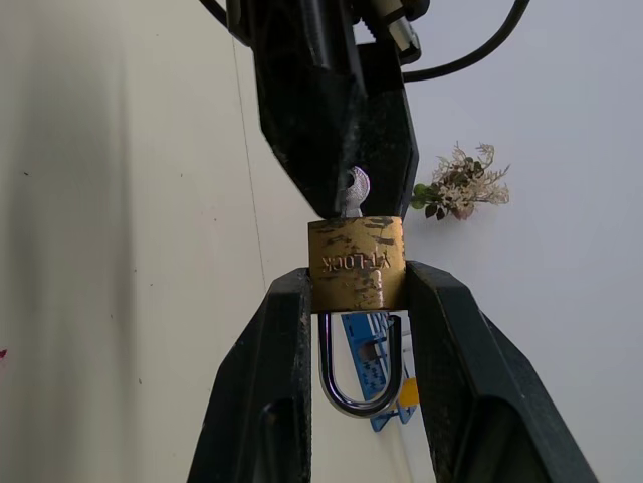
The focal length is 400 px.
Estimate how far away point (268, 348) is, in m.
0.068
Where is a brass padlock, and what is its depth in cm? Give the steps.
Pixel: (356, 264)
Edges: (308, 266), (405, 262)
Apparent size = √((405 - 308)² + (266 - 262)²) = 97 px
Physical size ≈ 2.4 cm
Depth = focal length · physical size / apparent size = 400 · 2.4 / 97 = 9.9 cm
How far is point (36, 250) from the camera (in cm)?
17.5
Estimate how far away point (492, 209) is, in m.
0.772
